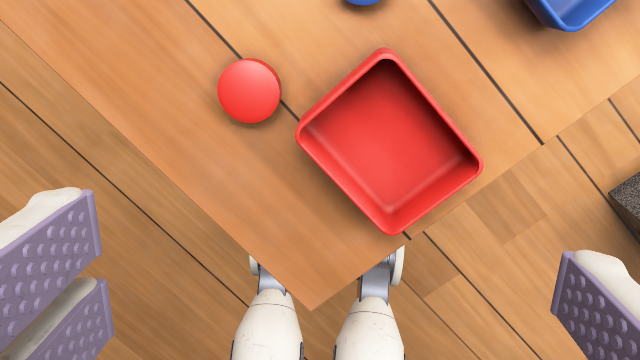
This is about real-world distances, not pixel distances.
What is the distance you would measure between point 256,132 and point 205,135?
39 millimetres

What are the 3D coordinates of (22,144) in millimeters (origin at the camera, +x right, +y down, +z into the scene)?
(-756, -90, 1236)

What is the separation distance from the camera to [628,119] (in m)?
1.11

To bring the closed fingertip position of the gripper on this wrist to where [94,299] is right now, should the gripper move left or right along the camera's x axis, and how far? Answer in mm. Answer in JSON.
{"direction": "left", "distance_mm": 61}

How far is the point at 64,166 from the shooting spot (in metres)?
1.25

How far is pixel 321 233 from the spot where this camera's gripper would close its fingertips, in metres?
0.26

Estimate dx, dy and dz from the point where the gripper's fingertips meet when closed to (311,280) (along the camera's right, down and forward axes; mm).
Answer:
(-9, 59, 276)

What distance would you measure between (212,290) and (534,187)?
2.927ft

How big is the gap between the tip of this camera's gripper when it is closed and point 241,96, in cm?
23.0

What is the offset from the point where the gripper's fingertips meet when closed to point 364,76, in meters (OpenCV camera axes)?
(0.029, -0.096, 0.206)

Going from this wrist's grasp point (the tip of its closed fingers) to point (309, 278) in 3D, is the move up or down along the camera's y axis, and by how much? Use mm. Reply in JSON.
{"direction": "down", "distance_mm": 57}

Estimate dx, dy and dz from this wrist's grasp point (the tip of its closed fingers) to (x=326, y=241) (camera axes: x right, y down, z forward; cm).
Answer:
(0.3, 2.5, 26.1)

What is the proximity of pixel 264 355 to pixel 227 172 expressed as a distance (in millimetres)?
402

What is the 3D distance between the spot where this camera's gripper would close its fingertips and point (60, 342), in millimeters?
66

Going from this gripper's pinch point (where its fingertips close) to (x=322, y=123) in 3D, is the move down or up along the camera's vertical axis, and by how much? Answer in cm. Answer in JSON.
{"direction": "up", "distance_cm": 6.6}

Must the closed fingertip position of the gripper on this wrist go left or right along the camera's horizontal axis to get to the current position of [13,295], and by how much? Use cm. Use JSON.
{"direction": "left", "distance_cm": 6.2}

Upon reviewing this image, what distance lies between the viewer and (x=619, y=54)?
323 mm

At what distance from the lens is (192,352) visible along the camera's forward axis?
4.768 ft

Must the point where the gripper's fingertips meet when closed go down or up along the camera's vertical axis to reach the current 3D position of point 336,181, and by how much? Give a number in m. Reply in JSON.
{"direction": "up", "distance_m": 0.024}

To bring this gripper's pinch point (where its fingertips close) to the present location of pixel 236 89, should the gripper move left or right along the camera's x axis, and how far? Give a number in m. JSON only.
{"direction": "left", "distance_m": 0.060}
